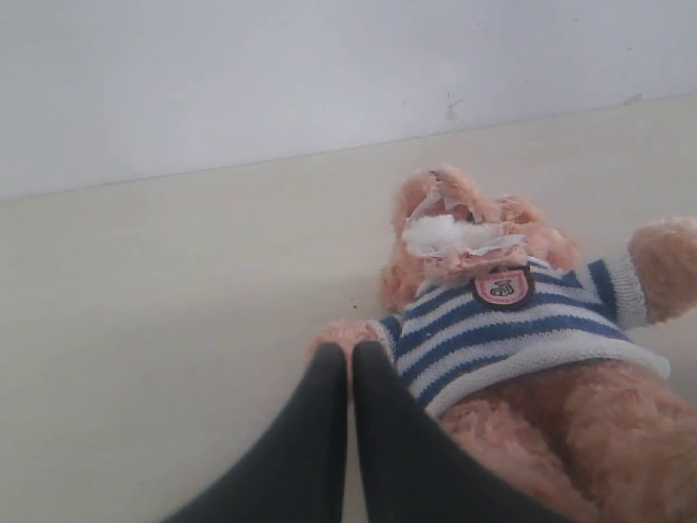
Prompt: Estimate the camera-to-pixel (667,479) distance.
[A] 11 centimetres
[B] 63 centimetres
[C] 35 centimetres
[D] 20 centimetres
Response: D

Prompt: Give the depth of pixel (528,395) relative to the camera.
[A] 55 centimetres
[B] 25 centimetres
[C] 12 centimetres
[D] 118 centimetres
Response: B

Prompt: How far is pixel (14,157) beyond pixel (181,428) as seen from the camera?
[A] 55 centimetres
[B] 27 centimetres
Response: B

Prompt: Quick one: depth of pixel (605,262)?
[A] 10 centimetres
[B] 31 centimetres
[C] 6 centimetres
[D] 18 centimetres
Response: B

